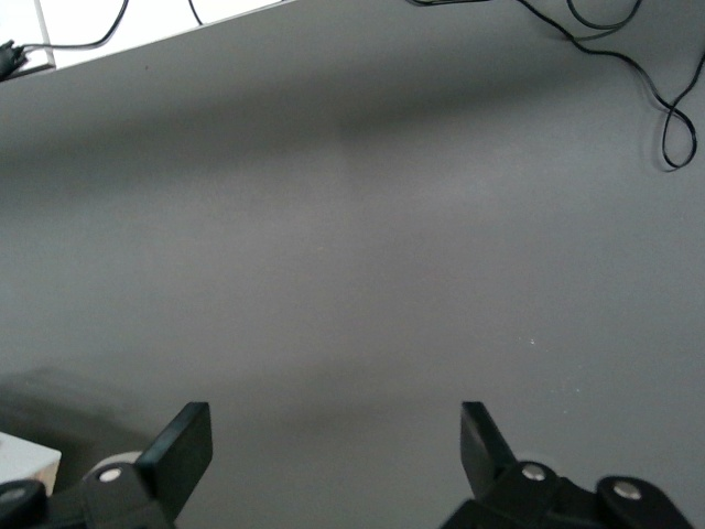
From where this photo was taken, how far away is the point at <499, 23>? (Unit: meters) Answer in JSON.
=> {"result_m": 0.53}
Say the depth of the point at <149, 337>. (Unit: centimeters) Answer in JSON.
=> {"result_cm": 63}
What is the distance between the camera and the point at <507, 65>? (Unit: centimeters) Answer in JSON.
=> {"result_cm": 54}
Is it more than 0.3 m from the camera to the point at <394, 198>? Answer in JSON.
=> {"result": true}
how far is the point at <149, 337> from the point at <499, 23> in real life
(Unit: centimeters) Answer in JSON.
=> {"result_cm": 65}
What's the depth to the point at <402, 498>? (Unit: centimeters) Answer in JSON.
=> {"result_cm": 60}
